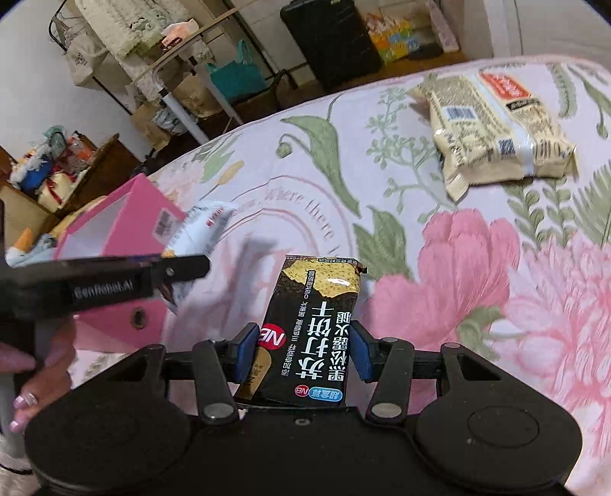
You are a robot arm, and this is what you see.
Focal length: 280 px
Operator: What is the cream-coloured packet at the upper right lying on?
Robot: It is lying on the floral-patterned cloth.
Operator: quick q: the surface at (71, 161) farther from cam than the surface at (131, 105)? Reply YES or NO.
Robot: NO.
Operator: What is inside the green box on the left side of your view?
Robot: The box on the left is pink, not green.
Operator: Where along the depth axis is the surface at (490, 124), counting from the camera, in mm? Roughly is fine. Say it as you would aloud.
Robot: One hundred seventy-nine millimetres.
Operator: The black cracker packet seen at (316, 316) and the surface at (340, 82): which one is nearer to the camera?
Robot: The black cracker packet seen at (316, 316).
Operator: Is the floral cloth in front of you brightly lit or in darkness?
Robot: It is brightly lit.
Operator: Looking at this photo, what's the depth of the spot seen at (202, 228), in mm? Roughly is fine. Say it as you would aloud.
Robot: Two hundred fourteen millimetres.
